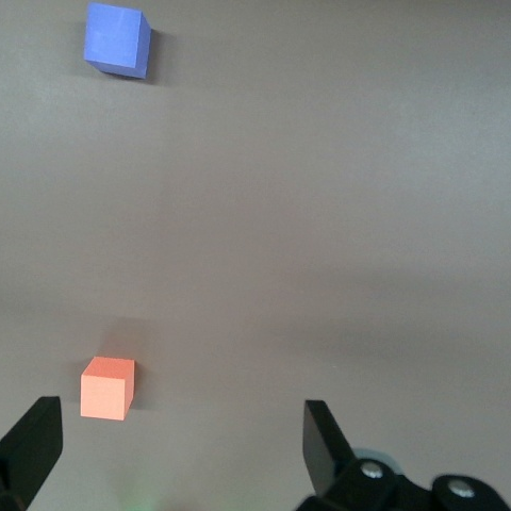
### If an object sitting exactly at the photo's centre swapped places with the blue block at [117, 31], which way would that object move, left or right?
Left.

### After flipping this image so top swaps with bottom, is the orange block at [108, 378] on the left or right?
Left.

